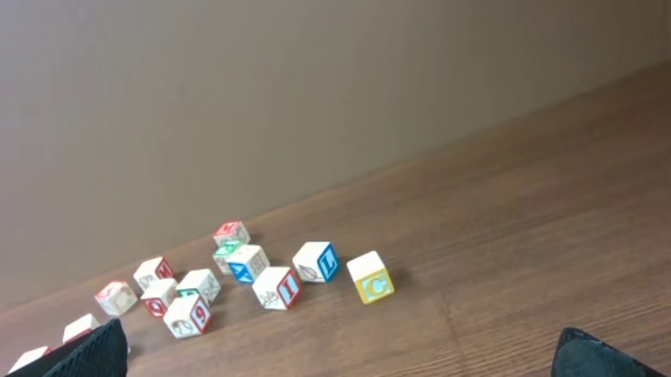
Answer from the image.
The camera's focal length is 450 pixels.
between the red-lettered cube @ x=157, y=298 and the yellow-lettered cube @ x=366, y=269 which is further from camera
The red-lettered cube.
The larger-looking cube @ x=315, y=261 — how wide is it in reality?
1.8 inches.
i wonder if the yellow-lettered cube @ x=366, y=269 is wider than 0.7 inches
Yes.
